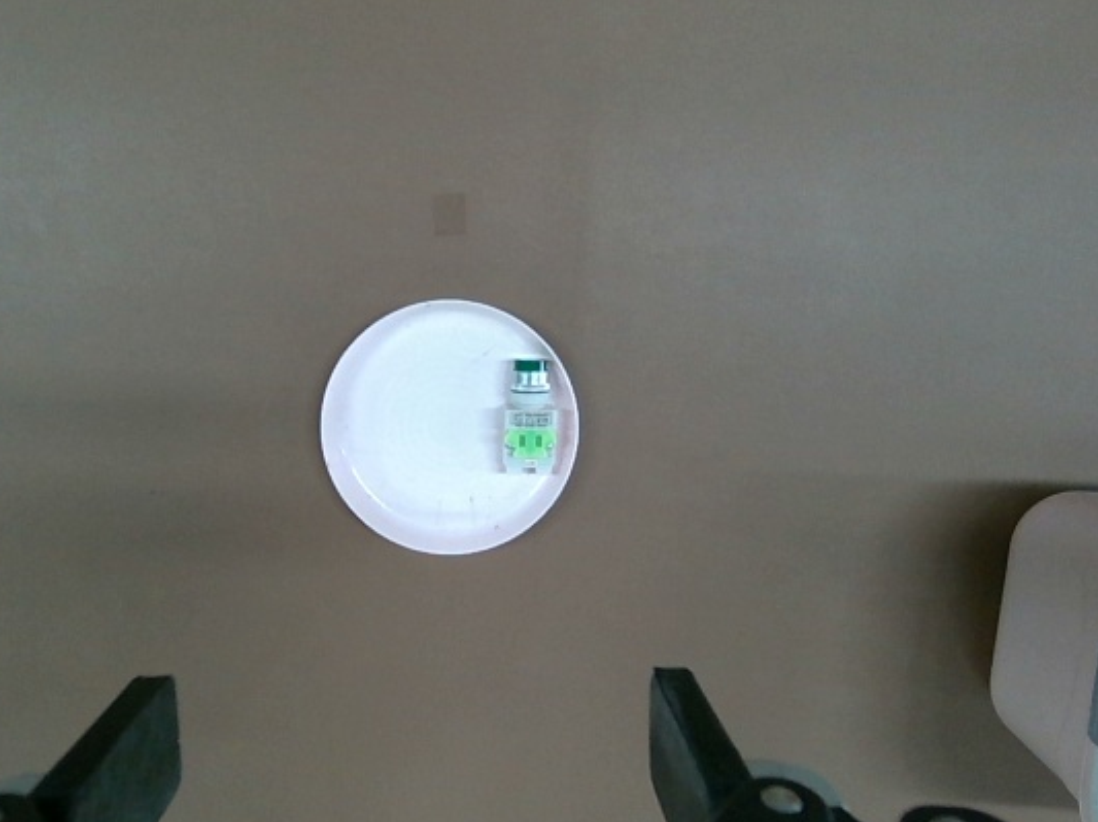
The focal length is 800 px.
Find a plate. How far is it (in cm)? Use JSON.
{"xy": [415, 439], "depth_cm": 58.6}
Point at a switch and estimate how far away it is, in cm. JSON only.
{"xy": [530, 425], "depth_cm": 55.7}
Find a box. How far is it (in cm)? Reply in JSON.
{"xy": [1066, 625], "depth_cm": 51.3}
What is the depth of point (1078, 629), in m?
0.499
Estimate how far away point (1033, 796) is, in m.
0.619
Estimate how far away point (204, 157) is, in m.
0.565
